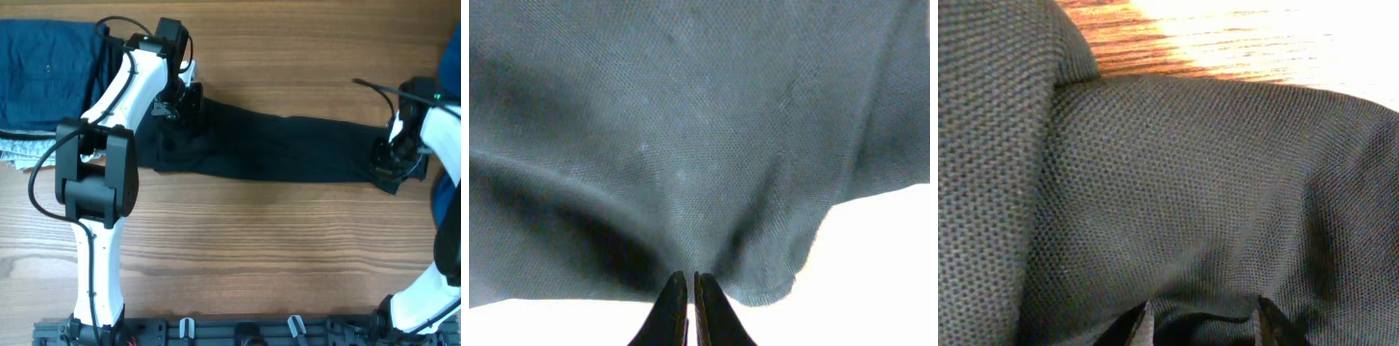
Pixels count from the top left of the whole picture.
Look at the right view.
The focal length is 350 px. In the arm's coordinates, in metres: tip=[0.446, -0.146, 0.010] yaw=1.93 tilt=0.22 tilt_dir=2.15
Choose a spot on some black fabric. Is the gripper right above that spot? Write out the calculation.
Black fabric: pixel (1293, 182)
Going straight down, the gripper lands at: (1200, 305)
Gap right in the picture ~ 0.026 m
Gap up in the picture ~ 0.035 m
Picture right, in the arm's axes = (cos(yaw), sin(yaw)) = (cos(1.93), sin(1.93)) = (-0.352, 0.936)
Picture up, in the arm's axes = (-sin(yaw), cos(yaw)) = (-0.936, -0.352)
Move = gap right * picture right + gap up * picture up = 0.026 * (-0.352, 0.936) + 0.035 * (-0.936, -0.352) = (-0.042, 0.012) m
Goal = tip + move = (0.446, -0.146) + (-0.042, 0.012) = (0.404, -0.134) m
Distance to move = sqrt((-0.042)**2 + 0.012**2) = 0.044 m
Lined up (within 0.02 m)? 0.044 >= 0.02, so no
